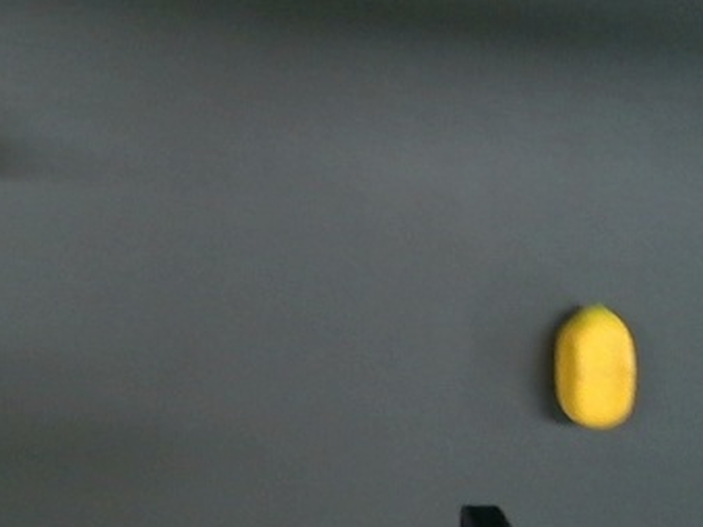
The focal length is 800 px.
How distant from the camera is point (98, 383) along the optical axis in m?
0.573

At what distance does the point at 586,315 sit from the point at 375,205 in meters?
0.168

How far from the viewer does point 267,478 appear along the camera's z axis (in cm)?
59.8

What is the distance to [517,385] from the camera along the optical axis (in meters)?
0.618

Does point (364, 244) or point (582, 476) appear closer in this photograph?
point (364, 244)

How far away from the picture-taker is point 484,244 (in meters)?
0.603

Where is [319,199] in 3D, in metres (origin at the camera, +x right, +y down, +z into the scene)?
(-0.024, -0.047, 0.582)

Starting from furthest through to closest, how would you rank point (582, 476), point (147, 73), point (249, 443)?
point (582, 476), point (249, 443), point (147, 73)

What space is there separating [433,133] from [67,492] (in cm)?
38.0

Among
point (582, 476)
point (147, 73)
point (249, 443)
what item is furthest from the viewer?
point (582, 476)

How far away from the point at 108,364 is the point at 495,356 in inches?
11.33

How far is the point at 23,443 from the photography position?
57.0 cm

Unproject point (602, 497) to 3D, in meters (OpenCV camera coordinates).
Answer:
(0.191, 0.180, 0.637)

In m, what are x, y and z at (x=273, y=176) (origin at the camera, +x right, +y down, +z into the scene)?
(-0.057, -0.063, 0.576)

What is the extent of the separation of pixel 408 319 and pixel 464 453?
11.3 cm

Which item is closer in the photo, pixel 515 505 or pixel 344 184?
pixel 344 184

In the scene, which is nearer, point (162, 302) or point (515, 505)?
point (162, 302)

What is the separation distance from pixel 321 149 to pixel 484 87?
127mm

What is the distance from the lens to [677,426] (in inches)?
25.18

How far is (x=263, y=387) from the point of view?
0.591 metres

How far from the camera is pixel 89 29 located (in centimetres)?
54.6

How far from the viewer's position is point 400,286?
0.597m

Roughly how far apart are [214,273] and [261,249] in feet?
0.129
